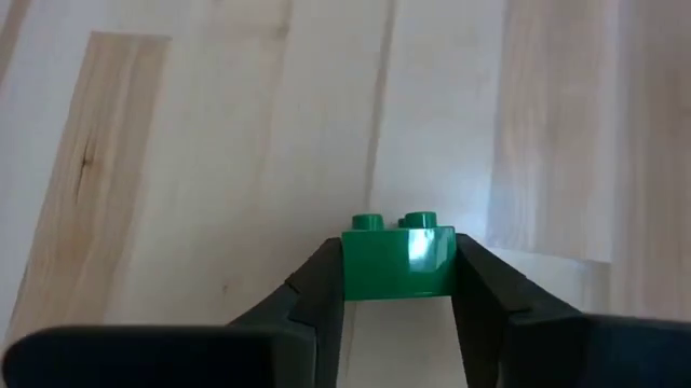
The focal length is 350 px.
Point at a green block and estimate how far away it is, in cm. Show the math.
Position in the image: (400, 258)
Endpoints: (343, 258), (454, 253)
Span in the image = √((454 - 343)² + (258 - 253)²) = 111 px
True span ≈ 3.0 cm
Depth = focal length × true span / span in the image = 350 × 3.0 / 111 = 9.5 cm
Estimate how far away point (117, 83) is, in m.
0.15
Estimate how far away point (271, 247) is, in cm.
13.2
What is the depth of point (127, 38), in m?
0.15
